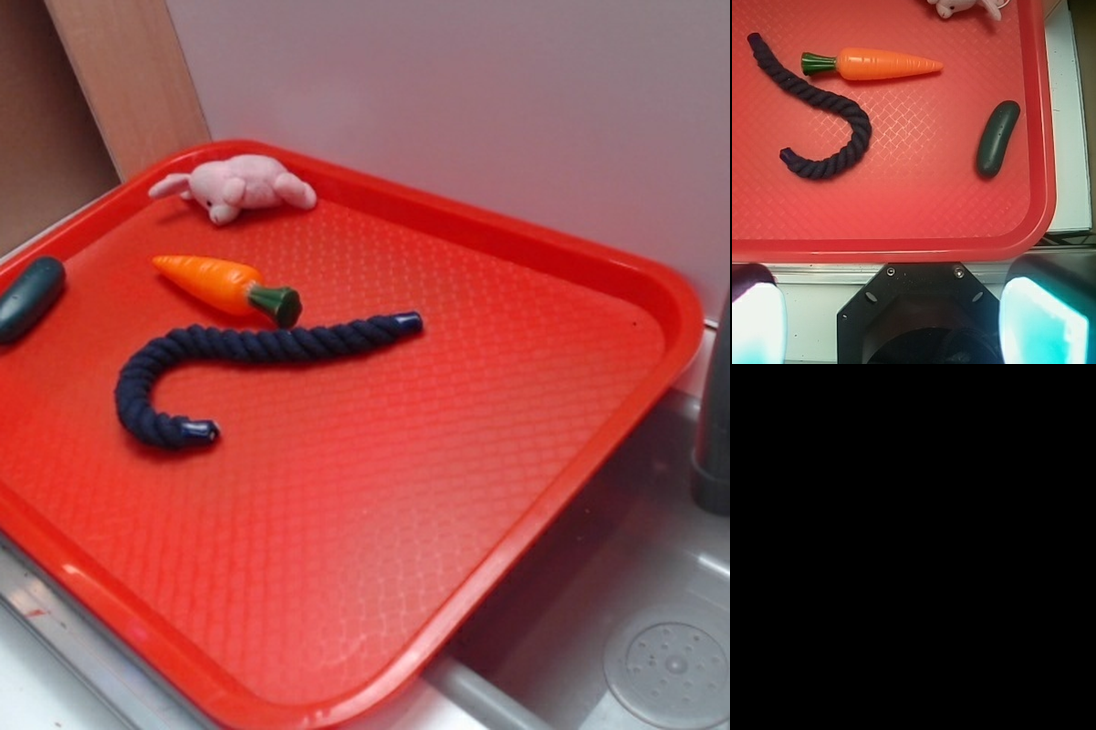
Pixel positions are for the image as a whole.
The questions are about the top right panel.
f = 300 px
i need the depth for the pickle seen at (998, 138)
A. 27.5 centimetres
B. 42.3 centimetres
A
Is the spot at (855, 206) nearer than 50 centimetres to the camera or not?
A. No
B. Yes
B
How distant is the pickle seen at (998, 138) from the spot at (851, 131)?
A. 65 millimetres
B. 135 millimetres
B
